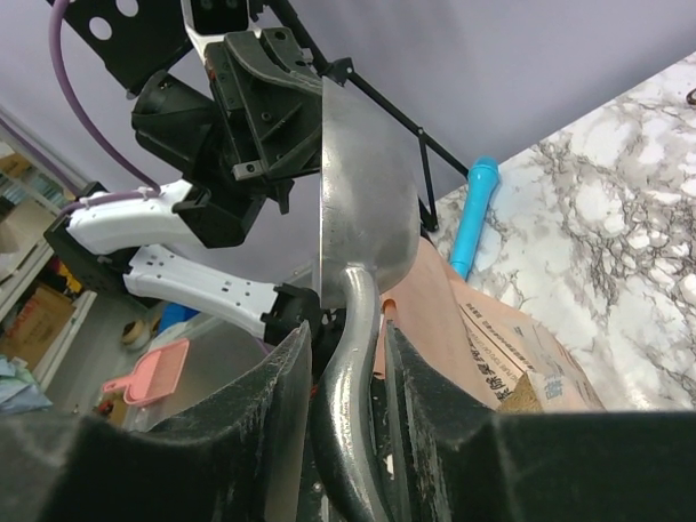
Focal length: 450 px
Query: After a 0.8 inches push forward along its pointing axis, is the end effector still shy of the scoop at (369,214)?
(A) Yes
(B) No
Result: (A) Yes
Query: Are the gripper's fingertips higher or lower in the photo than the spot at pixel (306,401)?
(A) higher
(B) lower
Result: (A) higher
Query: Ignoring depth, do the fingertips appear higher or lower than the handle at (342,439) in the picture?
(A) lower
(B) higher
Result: (B) higher
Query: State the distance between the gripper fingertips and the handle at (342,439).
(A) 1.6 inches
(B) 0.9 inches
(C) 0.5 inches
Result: (A) 1.6 inches
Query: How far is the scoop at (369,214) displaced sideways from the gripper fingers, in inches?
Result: 0.3 inches right
